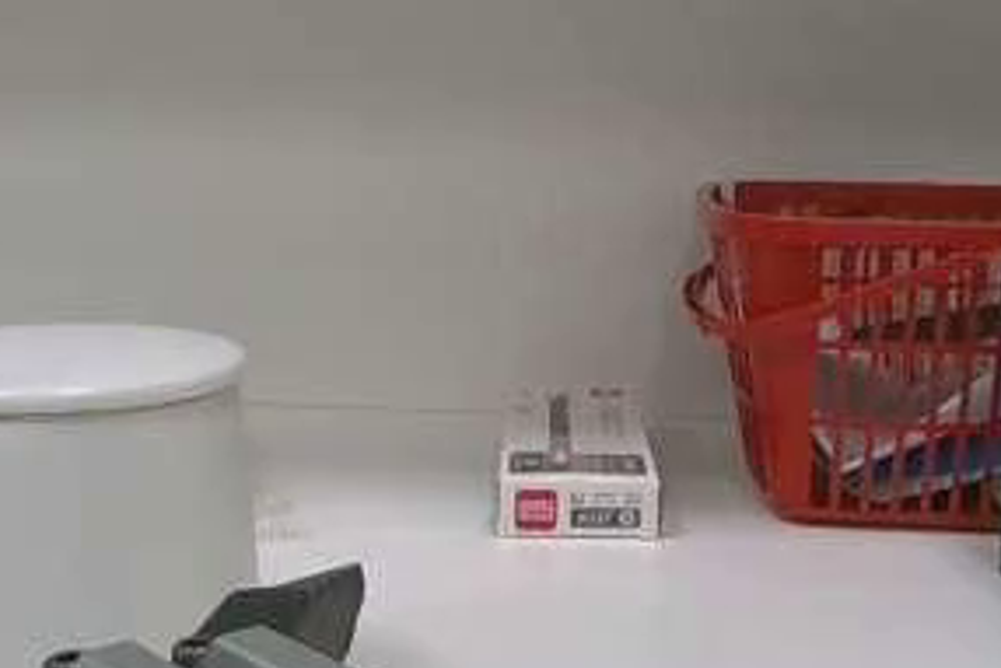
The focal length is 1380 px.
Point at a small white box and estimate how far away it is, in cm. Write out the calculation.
Pixel: (575, 470)
Opposite edges: (498, 463), (656, 463)
Size in the image = 656 - 498 = 158 px
Physical size ≈ 5.7 cm
Depth = focal length * physical size / size in the image = 1380 * 5.7 / 158 = 49.8 cm
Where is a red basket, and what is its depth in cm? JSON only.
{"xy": [855, 302], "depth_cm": 46.9}
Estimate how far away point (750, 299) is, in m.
0.497
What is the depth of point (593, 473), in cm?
49.1
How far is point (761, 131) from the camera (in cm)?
64.9
